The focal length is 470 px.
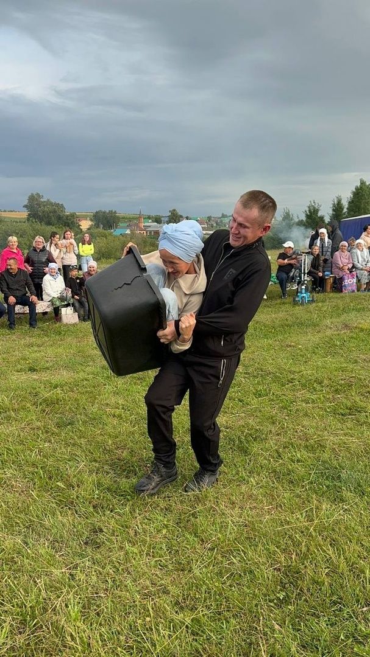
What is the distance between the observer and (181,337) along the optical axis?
2498mm

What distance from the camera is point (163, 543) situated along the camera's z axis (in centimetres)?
260

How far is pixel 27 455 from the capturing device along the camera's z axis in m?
3.60

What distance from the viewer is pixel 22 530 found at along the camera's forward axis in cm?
273

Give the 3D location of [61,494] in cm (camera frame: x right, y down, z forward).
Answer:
(-81, 109, 308)

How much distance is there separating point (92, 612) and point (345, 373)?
13.5 feet

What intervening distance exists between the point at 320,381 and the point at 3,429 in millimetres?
3356

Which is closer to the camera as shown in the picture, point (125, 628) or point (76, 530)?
point (125, 628)

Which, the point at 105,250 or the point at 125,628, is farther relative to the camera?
the point at 105,250

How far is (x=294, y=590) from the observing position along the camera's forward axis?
228 cm

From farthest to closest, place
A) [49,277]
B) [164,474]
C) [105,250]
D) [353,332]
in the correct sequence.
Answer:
1. [105,250]
2. [49,277]
3. [353,332]
4. [164,474]

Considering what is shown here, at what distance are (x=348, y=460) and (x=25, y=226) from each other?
109ft

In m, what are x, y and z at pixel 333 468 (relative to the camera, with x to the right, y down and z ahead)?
(1.08, 1.02, 3.41)

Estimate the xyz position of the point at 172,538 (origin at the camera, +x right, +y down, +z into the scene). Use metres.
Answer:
(-0.07, 1.19, 2.64)

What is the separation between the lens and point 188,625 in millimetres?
2088

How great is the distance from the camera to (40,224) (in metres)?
36.7

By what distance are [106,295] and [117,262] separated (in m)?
0.20

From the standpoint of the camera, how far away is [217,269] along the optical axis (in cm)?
265

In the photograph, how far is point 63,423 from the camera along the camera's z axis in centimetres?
428

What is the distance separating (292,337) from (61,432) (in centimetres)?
454

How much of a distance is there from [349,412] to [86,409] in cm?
254

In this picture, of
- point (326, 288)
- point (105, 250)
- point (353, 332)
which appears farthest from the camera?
point (105, 250)

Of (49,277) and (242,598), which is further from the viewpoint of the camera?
(49,277)
